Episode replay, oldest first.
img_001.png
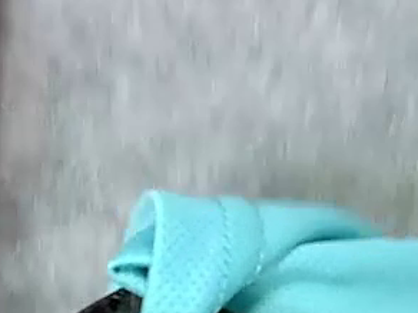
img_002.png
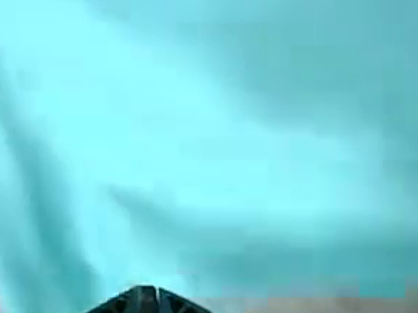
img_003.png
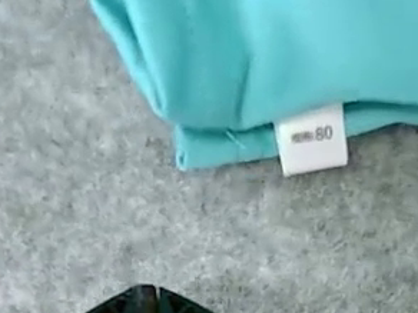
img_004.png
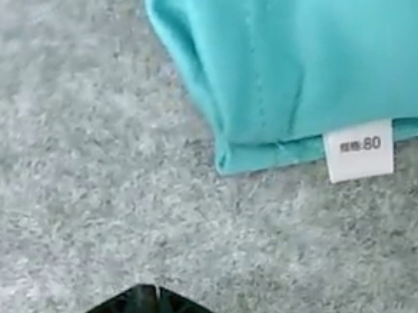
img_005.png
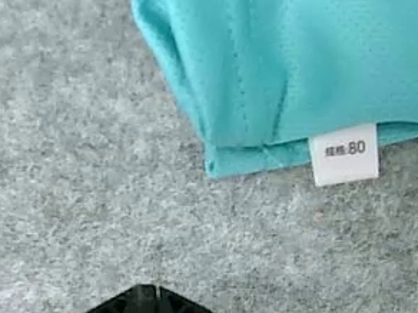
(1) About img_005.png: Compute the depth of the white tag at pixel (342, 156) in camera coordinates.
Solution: Roughly 15.7 centimetres
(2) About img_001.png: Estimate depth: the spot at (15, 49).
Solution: Roughly 21.2 centimetres
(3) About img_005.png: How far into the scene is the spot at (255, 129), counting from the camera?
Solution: Roughly 13.2 centimetres
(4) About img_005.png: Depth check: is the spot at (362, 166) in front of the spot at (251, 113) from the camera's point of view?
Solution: No
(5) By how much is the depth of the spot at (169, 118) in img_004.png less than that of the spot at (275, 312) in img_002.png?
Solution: 5.6 centimetres
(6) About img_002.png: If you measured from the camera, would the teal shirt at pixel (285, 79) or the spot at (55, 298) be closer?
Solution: The teal shirt at pixel (285, 79)
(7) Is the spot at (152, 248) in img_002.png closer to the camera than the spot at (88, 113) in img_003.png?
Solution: No
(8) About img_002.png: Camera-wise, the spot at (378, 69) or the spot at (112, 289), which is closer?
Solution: The spot at (378, 69)
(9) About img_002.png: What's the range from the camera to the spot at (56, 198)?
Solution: Roughly 18.5 centimetres
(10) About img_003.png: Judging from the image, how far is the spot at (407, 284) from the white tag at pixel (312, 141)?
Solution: Roughly 5.3 centimetres
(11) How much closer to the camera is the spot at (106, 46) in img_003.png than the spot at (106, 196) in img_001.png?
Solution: 6.0 centimetres
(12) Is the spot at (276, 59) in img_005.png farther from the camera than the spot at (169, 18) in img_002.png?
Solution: No
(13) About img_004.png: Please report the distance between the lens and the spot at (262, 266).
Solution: Roughly 17.1 centimetres
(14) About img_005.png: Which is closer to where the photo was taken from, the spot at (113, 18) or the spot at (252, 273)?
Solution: The spot at (113, 18)
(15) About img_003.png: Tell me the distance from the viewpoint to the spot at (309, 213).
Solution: Roughly 16.1 centimetres
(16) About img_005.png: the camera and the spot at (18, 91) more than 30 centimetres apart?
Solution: No
